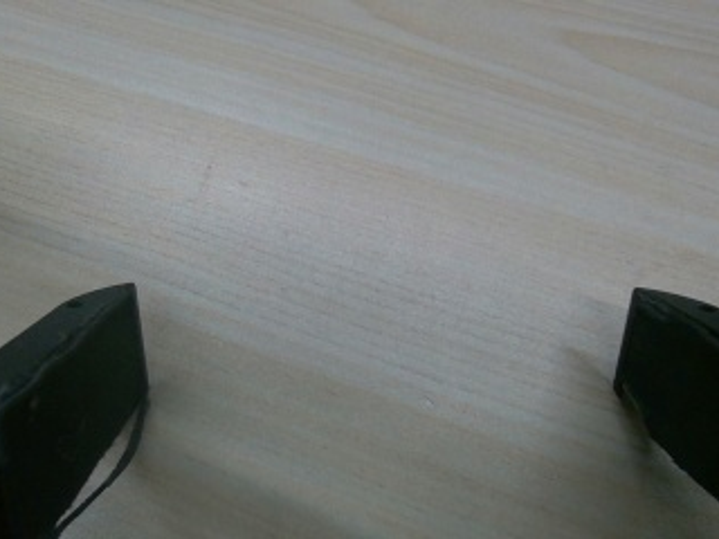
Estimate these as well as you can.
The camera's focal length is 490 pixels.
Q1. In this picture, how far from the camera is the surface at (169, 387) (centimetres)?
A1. ~9.7 centimetres

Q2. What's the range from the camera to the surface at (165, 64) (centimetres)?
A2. ~13.8 centimetres

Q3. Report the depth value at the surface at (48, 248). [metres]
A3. ~0.110 metres

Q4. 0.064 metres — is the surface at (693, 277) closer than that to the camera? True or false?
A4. false

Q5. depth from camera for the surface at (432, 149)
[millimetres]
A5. ~128 millimetres

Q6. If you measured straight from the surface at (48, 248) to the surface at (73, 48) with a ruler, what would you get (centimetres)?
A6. ~6.9 centimetres

